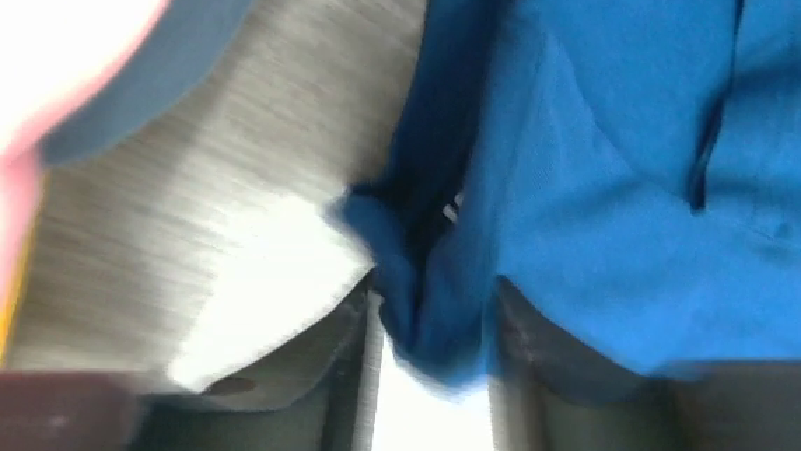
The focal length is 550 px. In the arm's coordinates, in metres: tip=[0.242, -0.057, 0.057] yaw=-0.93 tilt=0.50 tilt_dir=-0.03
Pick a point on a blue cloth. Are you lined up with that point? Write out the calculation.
Blue cloth: at (651, 95)
Where the gripper would land: (437, 281)
Gap right in the picture ≈ 0.083 m
Gap up in the picture ≈ 0.037 m
Picture right, in the arm's axes = (cos(yaw), sin(yaw)) = (cos(-0.93), sin(-0.93)) = (0.598, -0.802)
Picture up, in the arm's axes = (-sin(yaw), cos(yaw)) = (0.802, 0.598)
Move = gap right × picture right + gap up × picture up = 0.083 × (0.598, -0.802) + 0.037 × (0.802, 0.598) = (0.079, -0.044) m
New position = tip + move = (0.242, -0.057) + (0.079, -0.044) = (0.321, -0.101) m
Length of the move = √(0.079² + (-0.044)²) = 0.090 m
Lined up (within 0.02 m)? 0.090 ≥ 0.02, so no
